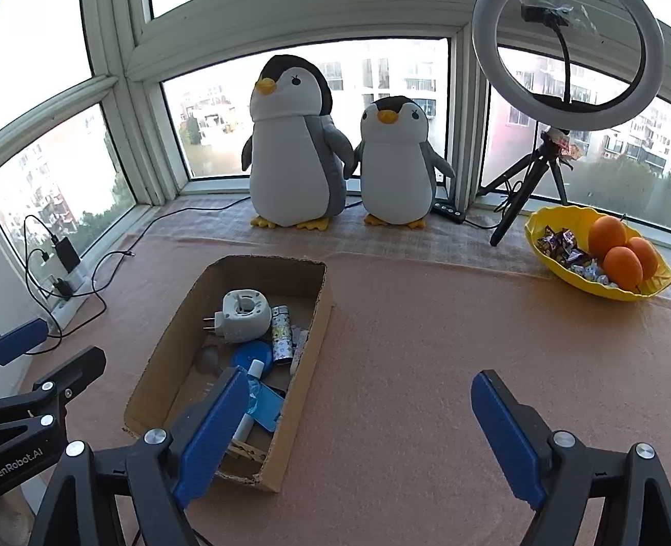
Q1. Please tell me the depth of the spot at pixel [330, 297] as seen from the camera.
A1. around 40 centimeters

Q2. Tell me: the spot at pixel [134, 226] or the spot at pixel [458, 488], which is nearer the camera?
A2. the spot at pixel [458, 488]

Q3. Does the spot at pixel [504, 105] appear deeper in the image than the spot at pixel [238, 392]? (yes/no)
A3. yes

